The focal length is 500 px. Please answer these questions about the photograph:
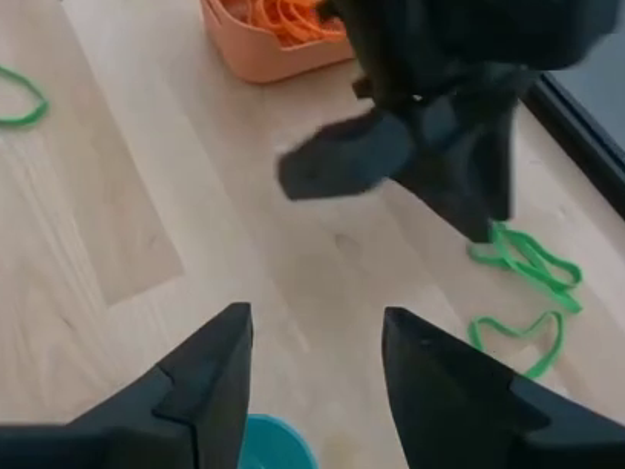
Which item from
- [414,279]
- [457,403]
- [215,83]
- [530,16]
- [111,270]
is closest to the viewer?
[457,403]

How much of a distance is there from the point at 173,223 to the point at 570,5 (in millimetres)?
228

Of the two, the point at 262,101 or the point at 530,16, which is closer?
the point at 530,16

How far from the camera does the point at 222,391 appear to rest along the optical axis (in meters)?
0.070

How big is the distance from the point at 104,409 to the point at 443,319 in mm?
273

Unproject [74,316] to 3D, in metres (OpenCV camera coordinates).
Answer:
(-0.133, 0.046, 0.268)

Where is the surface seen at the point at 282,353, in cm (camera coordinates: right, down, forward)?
(-1.8, 6.7, 28.1)

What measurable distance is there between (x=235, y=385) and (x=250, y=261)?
8.88 inches

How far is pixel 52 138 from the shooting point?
31.6 centimetres

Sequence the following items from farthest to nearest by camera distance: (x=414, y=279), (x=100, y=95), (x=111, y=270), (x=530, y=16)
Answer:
(x=100, y=95), (x=414, y=279), (x=111, y=270), (x=530, y=16)

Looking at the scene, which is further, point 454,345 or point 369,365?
point 369,365

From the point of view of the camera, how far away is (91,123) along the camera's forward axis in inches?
12.89

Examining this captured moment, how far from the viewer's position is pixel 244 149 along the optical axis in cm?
34.0

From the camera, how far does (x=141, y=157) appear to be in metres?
0.323

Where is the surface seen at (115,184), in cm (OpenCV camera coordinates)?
(-12.6, -3.2, 31.0)

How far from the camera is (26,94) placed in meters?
0.328

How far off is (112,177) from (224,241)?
85mm

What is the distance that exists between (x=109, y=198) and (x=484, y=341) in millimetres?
247

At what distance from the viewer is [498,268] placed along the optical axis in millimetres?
333

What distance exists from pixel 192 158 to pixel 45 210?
3.84 inches

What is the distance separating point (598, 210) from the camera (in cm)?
37.1

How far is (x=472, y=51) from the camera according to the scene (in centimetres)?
21.0

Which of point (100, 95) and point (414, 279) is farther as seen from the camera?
point (100, 95)
